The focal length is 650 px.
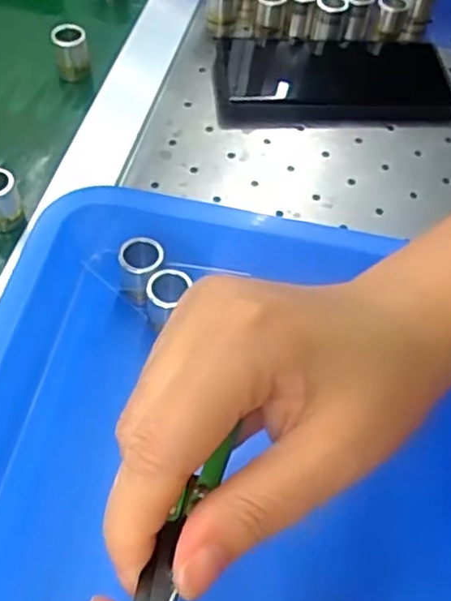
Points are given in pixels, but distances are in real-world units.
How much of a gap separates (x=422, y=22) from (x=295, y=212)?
0.222 meters

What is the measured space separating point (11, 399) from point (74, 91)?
9.57 inches

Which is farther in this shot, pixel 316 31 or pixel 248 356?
pixel 316 31

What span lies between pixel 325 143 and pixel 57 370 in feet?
0.760

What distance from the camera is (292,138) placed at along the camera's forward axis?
0.434 meters

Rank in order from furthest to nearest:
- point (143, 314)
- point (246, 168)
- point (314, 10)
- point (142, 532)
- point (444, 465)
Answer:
point (314, 10) → point (246, 168) → point (143, 314) → point (444, 465) → point (142, 532)

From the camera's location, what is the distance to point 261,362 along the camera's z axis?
166 millimetres

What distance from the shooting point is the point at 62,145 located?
16.60 inches

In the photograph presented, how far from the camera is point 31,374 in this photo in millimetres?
320

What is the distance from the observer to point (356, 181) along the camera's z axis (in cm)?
41.1

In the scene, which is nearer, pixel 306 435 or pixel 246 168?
pixel 306 435

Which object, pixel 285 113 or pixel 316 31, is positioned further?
pixel 316 31

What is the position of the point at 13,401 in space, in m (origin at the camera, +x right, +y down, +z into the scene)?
(-0.104, 0.050, 0.316)

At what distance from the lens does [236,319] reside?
169 mm

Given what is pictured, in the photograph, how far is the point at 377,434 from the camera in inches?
7.05

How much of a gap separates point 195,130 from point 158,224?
0.107 meters

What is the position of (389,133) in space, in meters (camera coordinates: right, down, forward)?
(0.111, -0.113, 0.442)

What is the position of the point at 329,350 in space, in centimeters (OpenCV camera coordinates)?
(2.8, 1.3, 17.2)

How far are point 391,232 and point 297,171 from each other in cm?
7.0

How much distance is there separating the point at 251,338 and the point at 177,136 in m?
0.282

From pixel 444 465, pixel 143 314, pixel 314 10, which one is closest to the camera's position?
pixel 444 465

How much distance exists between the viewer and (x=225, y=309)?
0.173 m

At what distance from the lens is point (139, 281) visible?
32.8 cm
